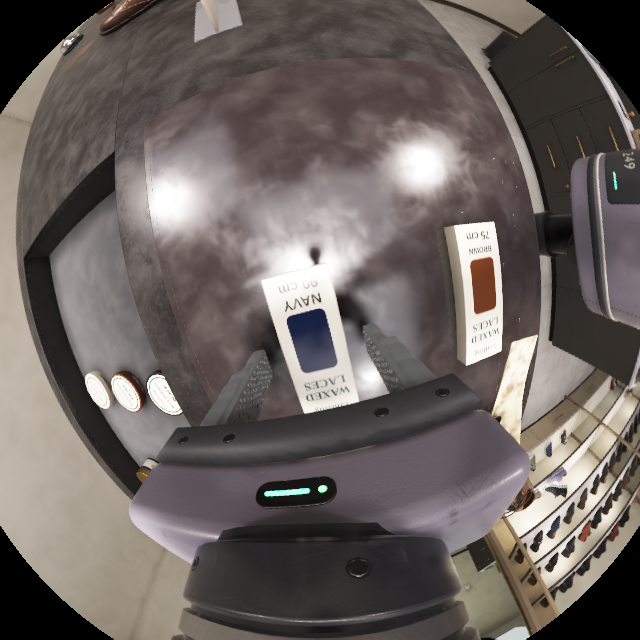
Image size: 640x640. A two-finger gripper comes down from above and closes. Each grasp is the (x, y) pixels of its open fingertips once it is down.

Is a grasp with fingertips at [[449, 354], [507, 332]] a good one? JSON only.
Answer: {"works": false, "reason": "off_balance"}

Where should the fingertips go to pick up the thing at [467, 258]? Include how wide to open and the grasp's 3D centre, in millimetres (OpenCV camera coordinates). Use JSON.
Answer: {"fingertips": [[438, 287], [502, 265]], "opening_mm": 85, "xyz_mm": [144, -42, 178]}

